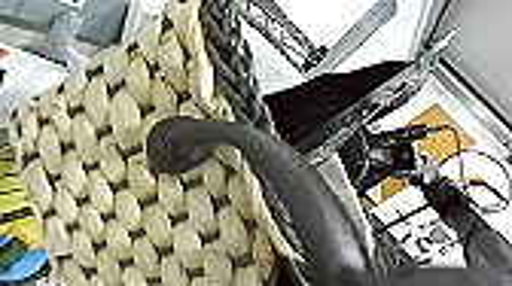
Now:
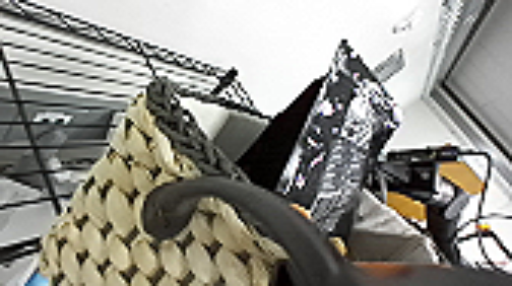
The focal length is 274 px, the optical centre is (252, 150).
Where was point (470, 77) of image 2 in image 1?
[455, 32]
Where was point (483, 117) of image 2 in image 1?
[467, 74]
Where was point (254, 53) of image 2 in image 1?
out of view
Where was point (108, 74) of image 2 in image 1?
out of view
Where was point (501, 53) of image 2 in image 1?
[486, 0]
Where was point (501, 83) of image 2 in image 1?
[486, 34]
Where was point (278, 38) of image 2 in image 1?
out of view
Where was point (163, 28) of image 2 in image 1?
out of view
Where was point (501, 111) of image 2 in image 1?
[485, 63]
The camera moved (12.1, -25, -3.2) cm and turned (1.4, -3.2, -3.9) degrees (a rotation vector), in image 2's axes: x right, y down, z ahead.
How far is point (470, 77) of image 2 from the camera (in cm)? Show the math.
Same point in image 1: (455, 32)
Lens distortion: small
With the camera's turn undone = (455, 32) rotated by (-1.4, 3.2, 3.9) degrees = (485, 50)
Shift in y = 50 - 77 = -27 px
Pixels from centre = 50 - 150 = -100 px
Depth = (focal length * move down - pixels from centre * move ahead) / shift = (274 * (-25) - (-100) * (-3.2)) / (-27) = (-6850 - 320) / (-27) = -7170 / (-27) = 265.6 cm
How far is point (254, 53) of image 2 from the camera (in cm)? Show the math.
Same point in image 1: out of view, so can't triangulate
Depth by eye: about 86.5 cm
